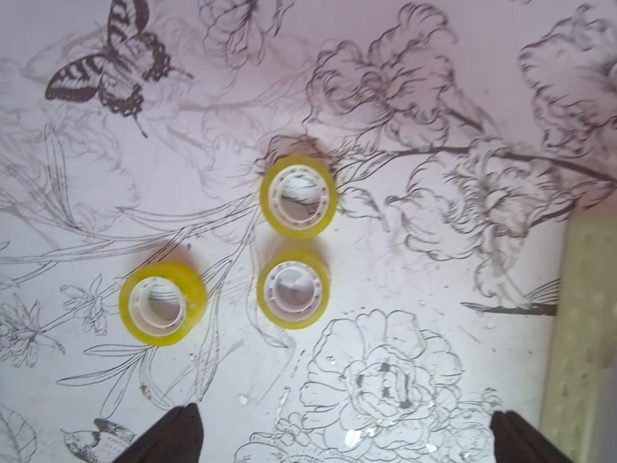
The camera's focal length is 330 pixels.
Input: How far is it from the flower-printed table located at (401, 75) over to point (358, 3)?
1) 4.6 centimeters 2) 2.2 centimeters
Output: 1)
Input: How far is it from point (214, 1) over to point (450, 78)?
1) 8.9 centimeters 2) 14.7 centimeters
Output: 2)
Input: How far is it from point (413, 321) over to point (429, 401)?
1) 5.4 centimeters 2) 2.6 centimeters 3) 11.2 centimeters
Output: 1)
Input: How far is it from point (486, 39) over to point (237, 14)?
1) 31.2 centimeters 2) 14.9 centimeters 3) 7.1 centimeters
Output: 2)
